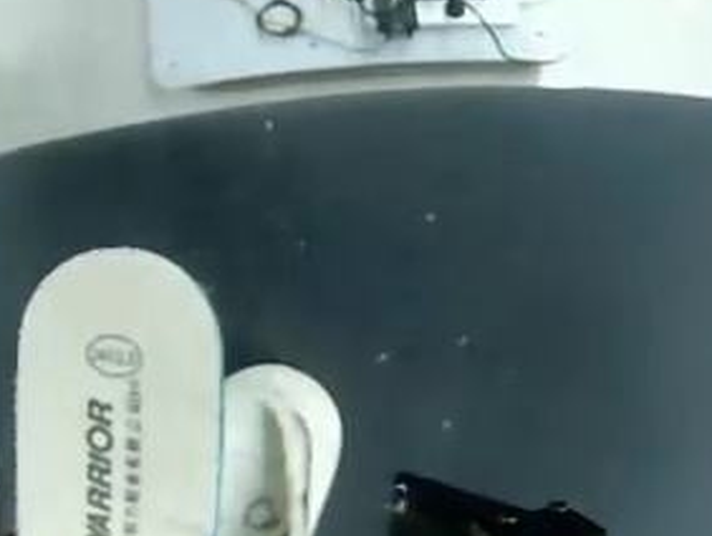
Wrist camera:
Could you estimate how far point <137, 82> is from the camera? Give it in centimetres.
102.6 centimetres
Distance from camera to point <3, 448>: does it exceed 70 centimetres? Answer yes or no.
No
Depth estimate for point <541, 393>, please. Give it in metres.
0.280 metres
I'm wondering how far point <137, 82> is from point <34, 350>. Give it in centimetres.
105.4 centimetres
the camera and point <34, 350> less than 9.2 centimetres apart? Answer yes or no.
No
